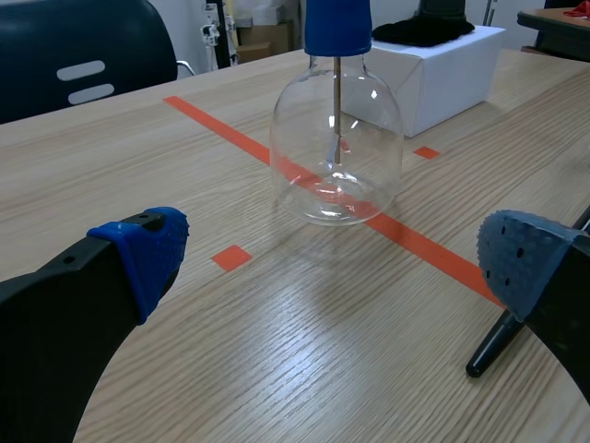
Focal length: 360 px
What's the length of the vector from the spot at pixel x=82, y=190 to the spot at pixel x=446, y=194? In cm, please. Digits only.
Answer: 30.8
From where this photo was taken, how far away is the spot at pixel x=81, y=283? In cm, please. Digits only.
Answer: 7.1
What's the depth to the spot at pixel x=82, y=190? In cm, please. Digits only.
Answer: 31.3
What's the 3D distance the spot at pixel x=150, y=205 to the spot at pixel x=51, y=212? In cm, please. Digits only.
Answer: 8.0
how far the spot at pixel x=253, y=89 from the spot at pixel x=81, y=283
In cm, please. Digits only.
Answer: 47.9
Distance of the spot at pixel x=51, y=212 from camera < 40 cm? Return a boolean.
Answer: true
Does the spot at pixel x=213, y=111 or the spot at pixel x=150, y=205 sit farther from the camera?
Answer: spot at pixel x=213, y=111
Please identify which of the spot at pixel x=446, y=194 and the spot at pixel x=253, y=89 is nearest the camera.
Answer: spot at pixel x=446, y=194
